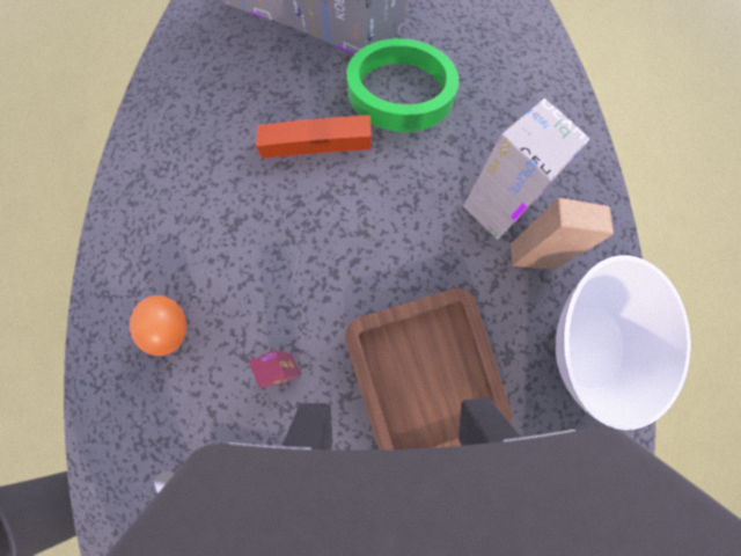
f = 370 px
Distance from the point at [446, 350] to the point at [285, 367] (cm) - 11 cm
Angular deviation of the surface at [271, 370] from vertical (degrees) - 90 deg
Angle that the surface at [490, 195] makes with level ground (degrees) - 90 deg
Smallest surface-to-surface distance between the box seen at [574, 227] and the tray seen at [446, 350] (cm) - 5 cm
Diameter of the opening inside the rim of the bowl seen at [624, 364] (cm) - 11 cm
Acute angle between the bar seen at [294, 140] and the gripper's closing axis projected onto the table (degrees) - 3 deg
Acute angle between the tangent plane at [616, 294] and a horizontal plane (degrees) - 61 deg
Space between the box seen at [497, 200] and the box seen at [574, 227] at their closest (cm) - 1 cm
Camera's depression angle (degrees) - 76 deg
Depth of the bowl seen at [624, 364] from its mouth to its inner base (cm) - 5 cm
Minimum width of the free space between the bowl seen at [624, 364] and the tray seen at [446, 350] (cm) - 4 cm
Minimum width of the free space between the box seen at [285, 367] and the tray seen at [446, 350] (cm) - 4 cm
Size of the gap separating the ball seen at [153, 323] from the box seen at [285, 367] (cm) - 6 cm
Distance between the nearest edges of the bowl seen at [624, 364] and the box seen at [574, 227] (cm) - 1 cm
